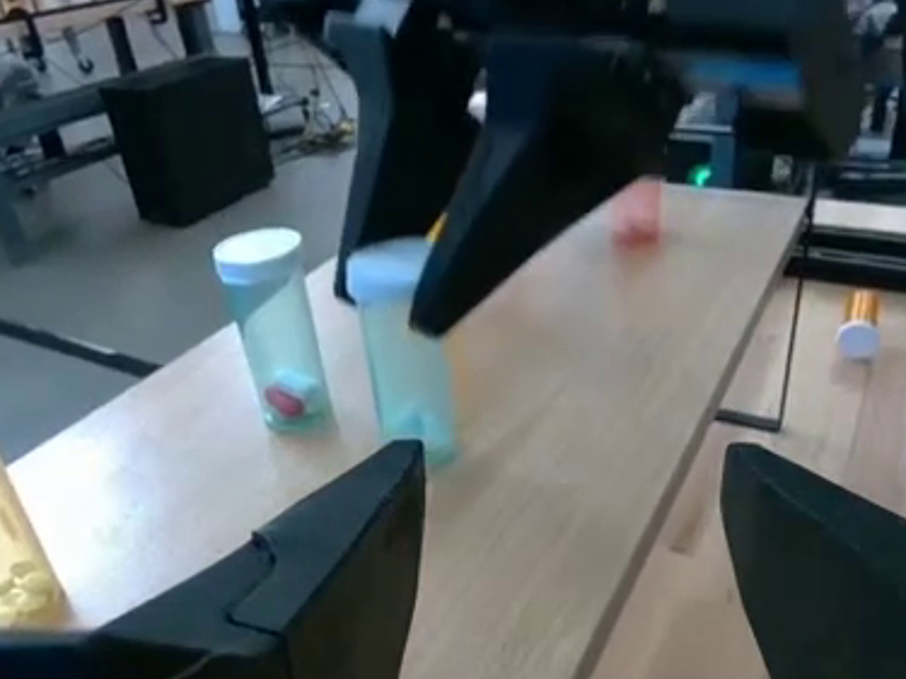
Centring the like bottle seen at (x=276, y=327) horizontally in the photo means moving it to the right.
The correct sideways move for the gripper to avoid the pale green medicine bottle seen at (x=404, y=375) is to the right.
